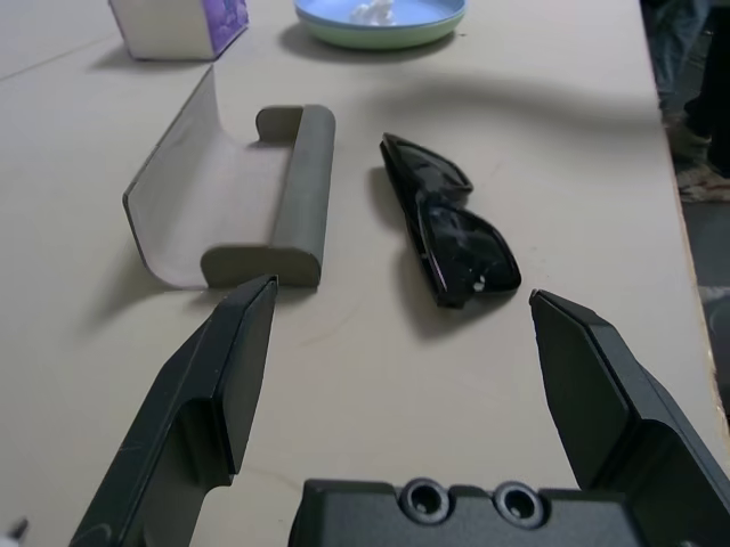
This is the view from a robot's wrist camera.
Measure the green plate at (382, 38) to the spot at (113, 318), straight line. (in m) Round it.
0.37 m
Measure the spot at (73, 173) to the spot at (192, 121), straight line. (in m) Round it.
0.11 m
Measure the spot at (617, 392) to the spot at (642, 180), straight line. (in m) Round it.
0.26 m
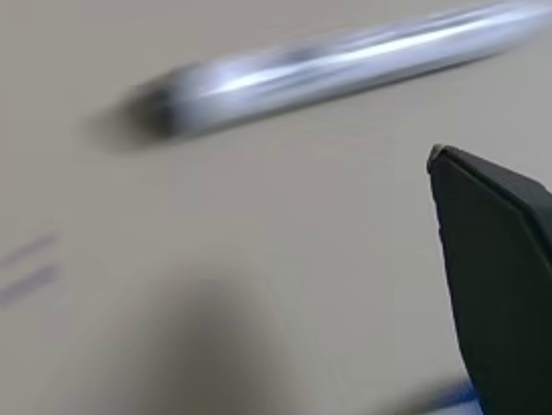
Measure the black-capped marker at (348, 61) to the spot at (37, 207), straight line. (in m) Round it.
0.09 m
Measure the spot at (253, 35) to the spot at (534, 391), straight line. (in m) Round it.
0.15 m
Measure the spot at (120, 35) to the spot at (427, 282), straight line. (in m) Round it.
0.11 m
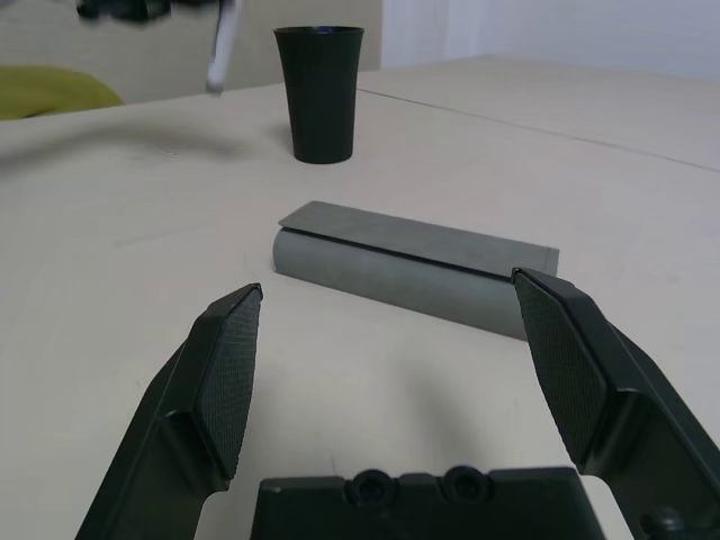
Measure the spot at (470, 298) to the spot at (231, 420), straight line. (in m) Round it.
0.15 m
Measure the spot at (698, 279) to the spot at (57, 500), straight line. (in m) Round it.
0.36 m
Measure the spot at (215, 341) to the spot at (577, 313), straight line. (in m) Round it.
0.08 m
